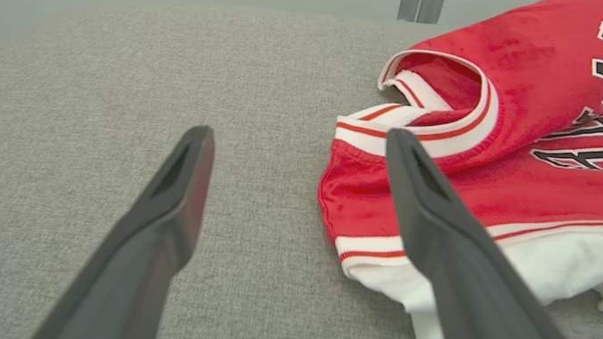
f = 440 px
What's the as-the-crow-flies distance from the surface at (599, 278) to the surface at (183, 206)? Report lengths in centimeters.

~18.7 cm.

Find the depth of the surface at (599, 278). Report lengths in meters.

~0.190 m.

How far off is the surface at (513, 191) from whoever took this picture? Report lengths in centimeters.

~24.8 cm.

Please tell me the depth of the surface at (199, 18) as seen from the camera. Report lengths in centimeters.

~42.1 cm.

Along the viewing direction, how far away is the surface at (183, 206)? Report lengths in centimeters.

~8.1 cm.

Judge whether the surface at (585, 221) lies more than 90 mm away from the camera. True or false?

True.

